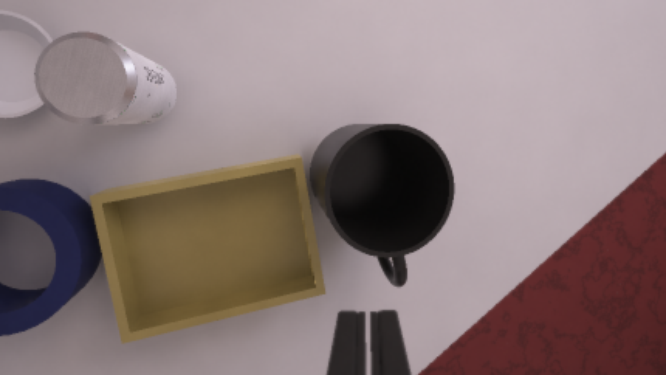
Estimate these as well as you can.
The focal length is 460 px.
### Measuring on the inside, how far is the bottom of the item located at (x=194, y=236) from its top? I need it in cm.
About 3.2cm.

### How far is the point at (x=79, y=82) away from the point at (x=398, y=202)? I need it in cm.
About 27.1cm.

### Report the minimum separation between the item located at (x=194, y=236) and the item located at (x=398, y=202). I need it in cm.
About 0.6cm.

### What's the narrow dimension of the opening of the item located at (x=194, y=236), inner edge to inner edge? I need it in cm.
About 10.4cm.

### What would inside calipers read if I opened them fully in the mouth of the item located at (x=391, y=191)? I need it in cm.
About 8.8cm.

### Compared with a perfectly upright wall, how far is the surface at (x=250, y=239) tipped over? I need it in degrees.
About 90 deg.

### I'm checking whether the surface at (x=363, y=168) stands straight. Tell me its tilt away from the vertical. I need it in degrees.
About 90 deg.

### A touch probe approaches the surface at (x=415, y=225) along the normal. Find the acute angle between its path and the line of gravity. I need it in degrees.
About 90 deg.

